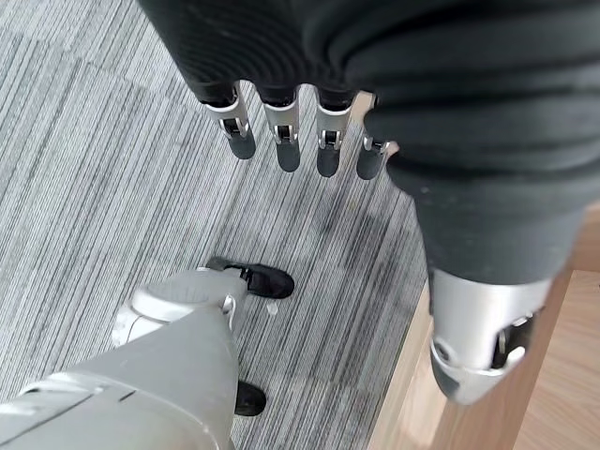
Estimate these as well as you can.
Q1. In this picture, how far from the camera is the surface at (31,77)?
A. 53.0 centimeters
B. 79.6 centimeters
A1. A. 53.0 centimeters

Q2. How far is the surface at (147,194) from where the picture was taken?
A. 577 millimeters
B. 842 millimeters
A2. A. 577 millimeters

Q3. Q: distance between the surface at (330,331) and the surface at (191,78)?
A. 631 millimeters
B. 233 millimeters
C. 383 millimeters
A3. A. 631 millimeters

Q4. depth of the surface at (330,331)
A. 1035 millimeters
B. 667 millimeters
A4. B. 667 millimeters

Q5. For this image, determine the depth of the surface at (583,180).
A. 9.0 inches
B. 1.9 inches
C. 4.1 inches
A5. B. 1.9 inches

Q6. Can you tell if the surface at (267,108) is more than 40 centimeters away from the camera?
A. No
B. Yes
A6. A. No

